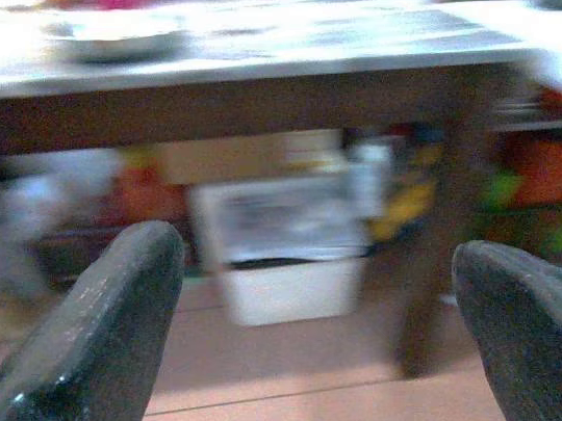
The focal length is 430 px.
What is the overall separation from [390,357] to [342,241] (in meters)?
0.296

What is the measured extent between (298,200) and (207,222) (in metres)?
0.233

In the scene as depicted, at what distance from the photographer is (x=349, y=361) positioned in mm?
959

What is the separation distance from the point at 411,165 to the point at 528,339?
0.989 metres

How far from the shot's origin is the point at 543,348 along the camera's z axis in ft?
0.222

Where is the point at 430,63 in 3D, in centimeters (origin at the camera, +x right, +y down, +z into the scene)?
(16.8, -16.5, 47.6)

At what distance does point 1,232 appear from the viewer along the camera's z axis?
3.091 ft

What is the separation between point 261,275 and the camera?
939mm

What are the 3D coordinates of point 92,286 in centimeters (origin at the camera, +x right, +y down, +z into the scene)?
(-3.2, 1.3, 7.1)

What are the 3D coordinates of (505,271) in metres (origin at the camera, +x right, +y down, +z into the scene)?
(0.043, 0.012, 0.080)

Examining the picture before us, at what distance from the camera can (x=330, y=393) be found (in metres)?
0.899

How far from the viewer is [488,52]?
0.479m

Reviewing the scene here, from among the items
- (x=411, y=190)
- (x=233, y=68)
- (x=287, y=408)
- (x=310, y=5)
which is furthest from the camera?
(x=411, y=190)

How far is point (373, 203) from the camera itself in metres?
1.049

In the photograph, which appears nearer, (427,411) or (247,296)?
(427,411)

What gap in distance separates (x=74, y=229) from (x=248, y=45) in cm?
79.5

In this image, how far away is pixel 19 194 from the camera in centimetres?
104.0

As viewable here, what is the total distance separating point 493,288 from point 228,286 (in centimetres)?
91.5

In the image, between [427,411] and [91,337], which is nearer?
[91,337]

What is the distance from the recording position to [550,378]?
0.066 meters

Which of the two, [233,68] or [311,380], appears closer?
[233,68]

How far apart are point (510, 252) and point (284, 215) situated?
92.8 centimetres

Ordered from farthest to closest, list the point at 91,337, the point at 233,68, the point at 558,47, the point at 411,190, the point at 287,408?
the point at 411,190 > the point at 287,408 > the point at 558,47 > the point at 233,68 > the point at 91,337
